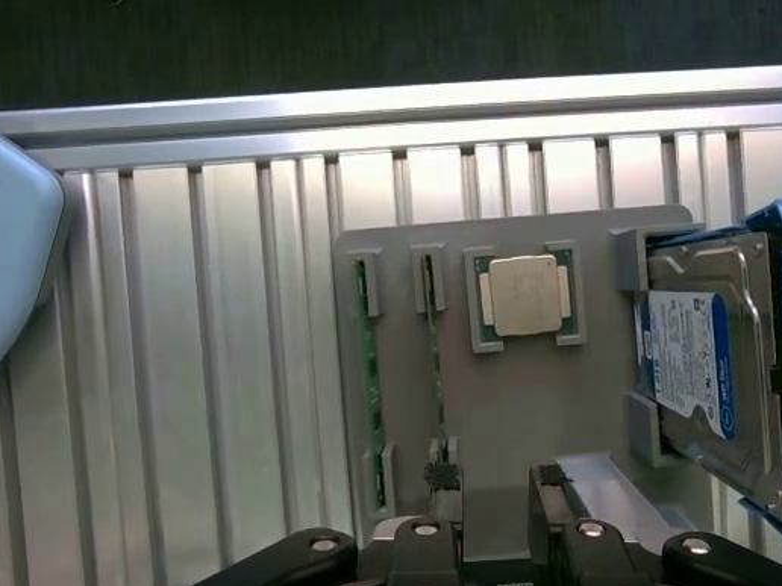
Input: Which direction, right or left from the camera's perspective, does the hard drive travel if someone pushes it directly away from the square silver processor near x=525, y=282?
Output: right
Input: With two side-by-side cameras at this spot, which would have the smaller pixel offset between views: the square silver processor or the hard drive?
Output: the square silver processor
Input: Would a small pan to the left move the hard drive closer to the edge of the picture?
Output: yes
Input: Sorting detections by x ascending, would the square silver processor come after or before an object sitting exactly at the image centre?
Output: after
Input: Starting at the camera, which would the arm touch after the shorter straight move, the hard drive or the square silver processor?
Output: the hard drive
